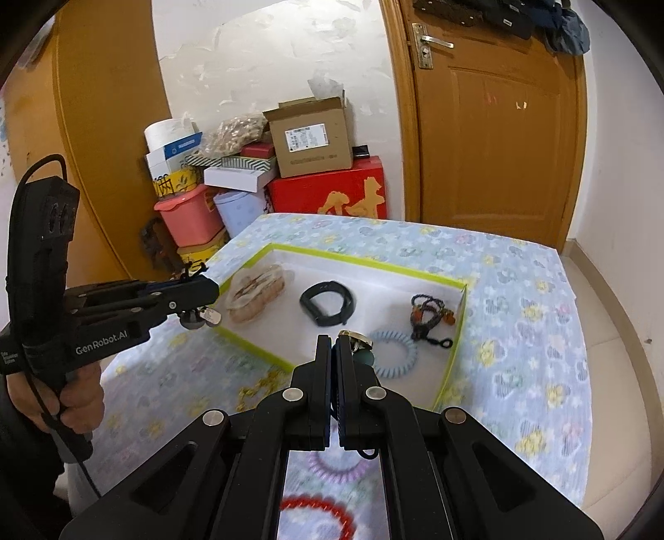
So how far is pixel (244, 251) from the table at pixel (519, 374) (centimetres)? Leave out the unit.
43.7
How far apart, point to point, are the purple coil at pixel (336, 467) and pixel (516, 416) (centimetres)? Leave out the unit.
15.9
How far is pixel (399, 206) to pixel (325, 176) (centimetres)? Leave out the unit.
37.2
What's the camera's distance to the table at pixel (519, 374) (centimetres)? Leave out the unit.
18.2
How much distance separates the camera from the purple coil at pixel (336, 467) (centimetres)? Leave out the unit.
16.0
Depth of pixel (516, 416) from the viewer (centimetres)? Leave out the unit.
15.4
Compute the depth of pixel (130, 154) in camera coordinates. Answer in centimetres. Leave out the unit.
63.2
